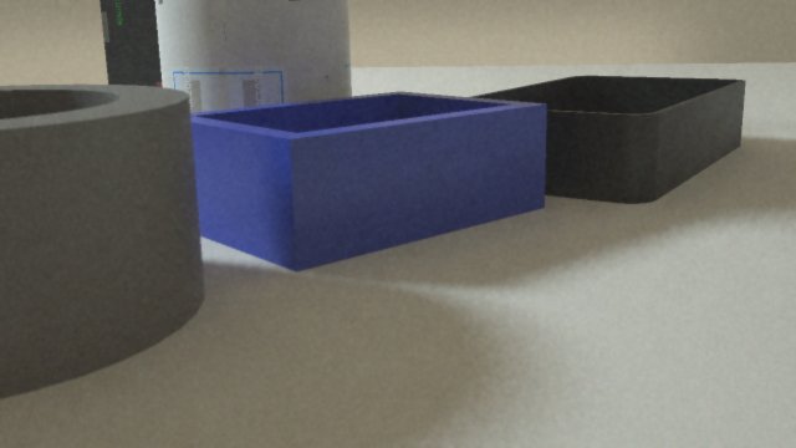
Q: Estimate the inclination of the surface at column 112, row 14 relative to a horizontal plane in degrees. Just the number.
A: 90
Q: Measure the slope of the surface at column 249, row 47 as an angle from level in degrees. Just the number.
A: 90
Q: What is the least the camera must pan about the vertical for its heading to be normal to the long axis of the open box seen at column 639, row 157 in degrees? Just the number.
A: 57
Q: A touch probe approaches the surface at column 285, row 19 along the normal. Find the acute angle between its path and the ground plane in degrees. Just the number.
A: 0
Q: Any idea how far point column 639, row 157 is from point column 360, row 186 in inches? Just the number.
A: 4.3
